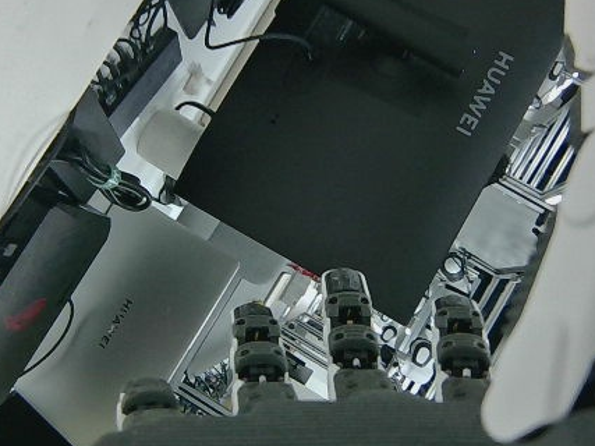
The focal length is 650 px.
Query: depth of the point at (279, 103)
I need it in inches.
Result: roughly 29.8 in
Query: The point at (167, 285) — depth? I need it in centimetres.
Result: roughly 84.2 cm
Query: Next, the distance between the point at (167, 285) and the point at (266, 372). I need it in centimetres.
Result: roughly 64.6 cm
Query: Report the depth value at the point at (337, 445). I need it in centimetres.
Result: roughly 9.5 cm
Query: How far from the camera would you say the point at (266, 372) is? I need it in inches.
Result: roughly 8.5 in
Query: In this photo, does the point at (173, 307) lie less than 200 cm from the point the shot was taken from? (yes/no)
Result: yes
